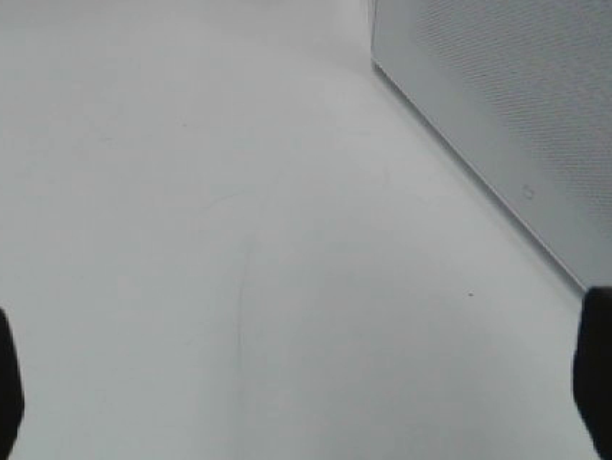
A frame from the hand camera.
measured distance the point at (253, 230) to the point at (247, 311) (centimetres): 5.9
distance camera to the point at (510, 161) (centimetres): 42.7
estimated depth of the point at (142, 117) (centimetres): 51.2
